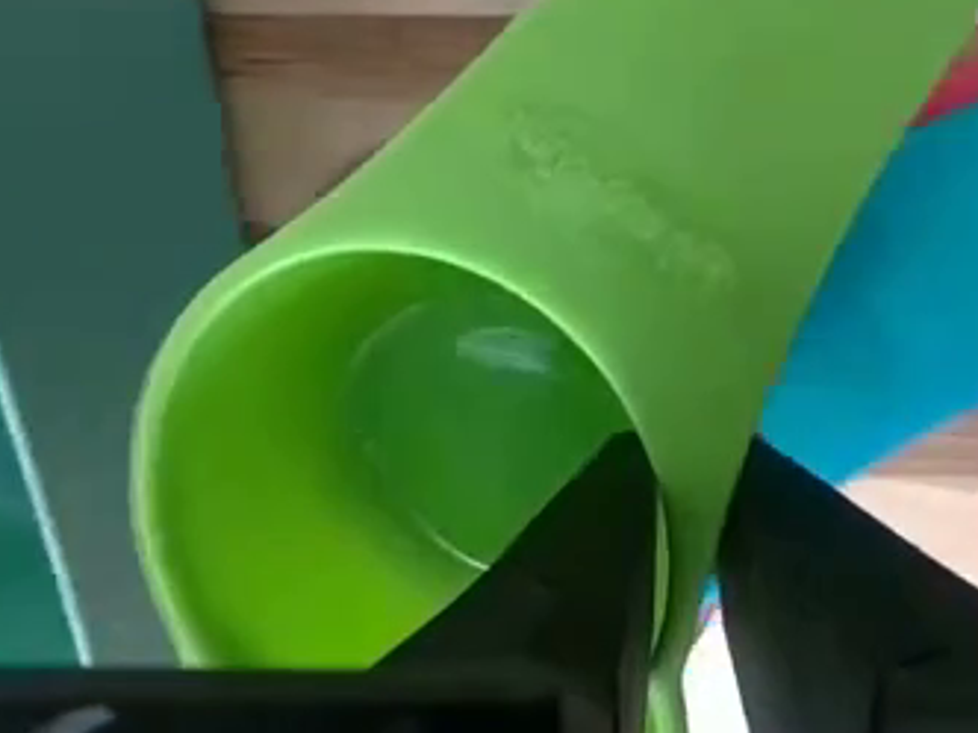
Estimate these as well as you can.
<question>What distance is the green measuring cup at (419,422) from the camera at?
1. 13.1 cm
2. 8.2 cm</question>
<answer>1</answer>
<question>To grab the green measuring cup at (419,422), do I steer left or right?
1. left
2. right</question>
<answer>1</answer>
